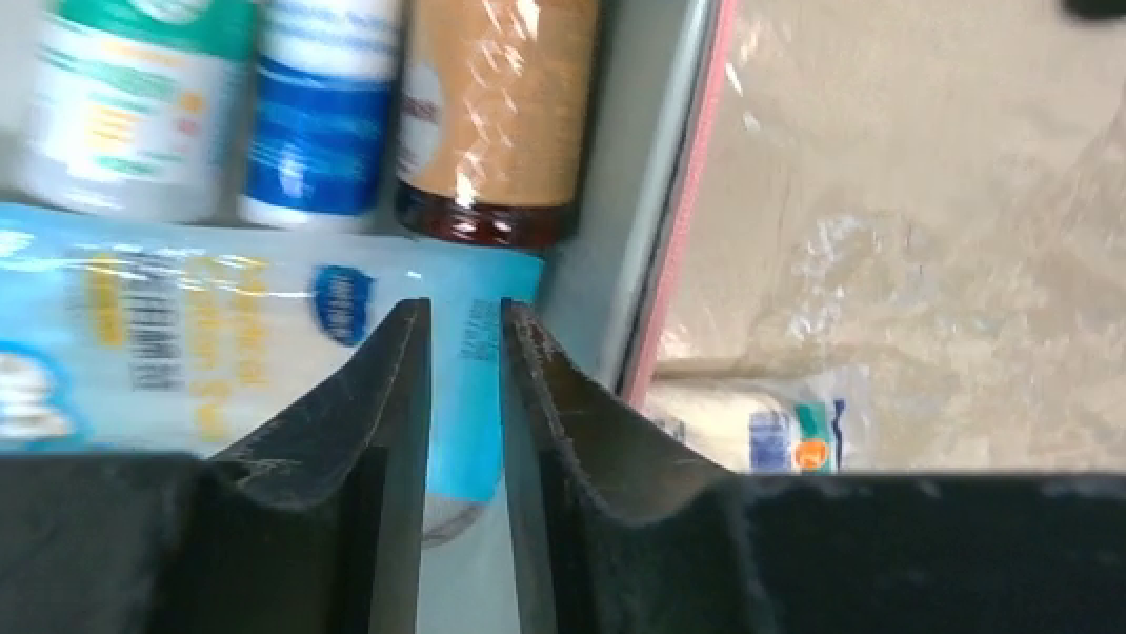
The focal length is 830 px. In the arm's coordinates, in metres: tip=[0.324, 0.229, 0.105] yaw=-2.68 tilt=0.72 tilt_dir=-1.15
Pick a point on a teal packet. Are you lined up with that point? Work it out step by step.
Teal packet: pixel (13, 327)
Spot straight below the gripper: (457, 260)
Gap right in the picture ~ -0.109 m
Gap up in the picture ~ -0.016 m
Picture right, in the arm's axes = (cos(yaw), sin(yaw)) = (cos(-2.68), sin(-2.68)) = (-0.895, -0.445)
Picture up, in the arm's axes = (-sin(yaw), cos(yaw)) = (0.445, -0.895)
Move = gap right * picture right + gap up * picture up = -0.109 * (-0.895, -0.445) + (-0.016) * (0.445, -0.895) = (0.090, 0.063) m
Goal = tip + move = (0.324, 0.229) + (0.090, 0.063) = (0.414, 0.292) m
Length of the move = sqrt(0.090**2 + 0.063**2) = 0.110 m
Lined up (within 0.02 m)? 0.110 >= 0.02, so no
